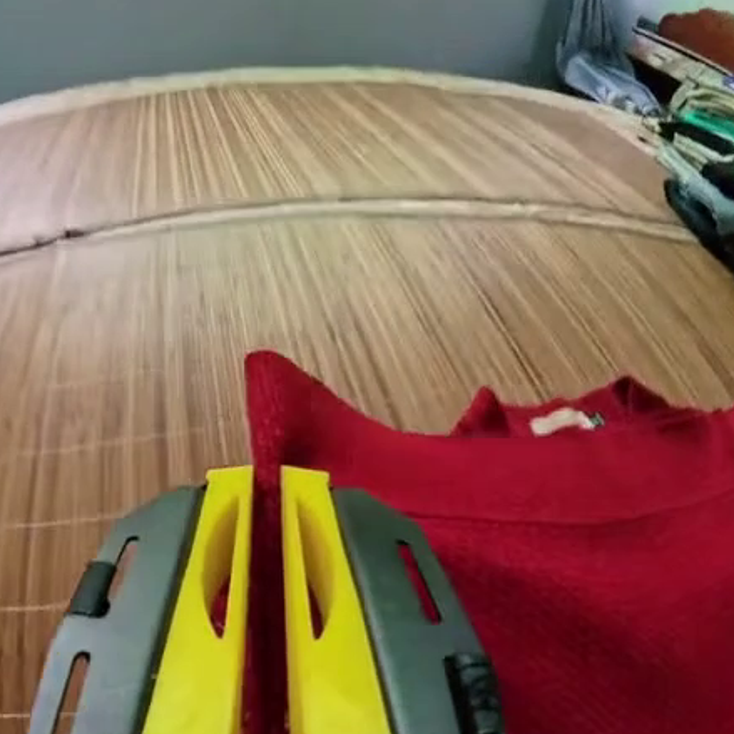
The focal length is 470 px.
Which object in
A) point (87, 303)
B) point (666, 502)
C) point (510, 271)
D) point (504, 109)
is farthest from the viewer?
point (504, 109)

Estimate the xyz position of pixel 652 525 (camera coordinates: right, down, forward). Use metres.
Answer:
(0.199, 0.094, 0.282)

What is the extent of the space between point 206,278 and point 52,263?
17.2cm

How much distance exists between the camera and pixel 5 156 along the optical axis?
63.8 centimetres

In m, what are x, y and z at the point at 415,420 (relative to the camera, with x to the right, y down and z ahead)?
(0.034, 0.036, 0.330)

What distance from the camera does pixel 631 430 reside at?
33.5 centimetres

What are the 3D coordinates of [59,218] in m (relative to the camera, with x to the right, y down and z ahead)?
(-0.349, -0.197, 0.477)

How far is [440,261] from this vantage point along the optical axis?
0.481m

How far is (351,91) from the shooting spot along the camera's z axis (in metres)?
0.962

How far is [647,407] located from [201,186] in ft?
1.721

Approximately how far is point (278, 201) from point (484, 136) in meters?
0.499

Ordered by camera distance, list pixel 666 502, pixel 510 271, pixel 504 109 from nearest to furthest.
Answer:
pixel 666 502
pixel 510 271
pixel 504 109

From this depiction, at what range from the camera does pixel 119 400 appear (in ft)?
0.993

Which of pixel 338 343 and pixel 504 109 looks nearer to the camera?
pixel 338 343

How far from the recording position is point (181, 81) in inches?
37.74

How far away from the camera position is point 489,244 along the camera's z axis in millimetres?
526

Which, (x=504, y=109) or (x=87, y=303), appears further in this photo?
(x=504, y=109)

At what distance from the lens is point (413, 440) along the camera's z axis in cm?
29.5

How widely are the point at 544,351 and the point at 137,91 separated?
1.014 meters

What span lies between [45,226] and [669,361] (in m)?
0.693

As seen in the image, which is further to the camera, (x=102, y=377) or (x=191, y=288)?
(x=191, y=288)

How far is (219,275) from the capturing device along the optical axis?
41.7 centimetres

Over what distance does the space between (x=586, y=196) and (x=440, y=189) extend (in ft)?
0.900
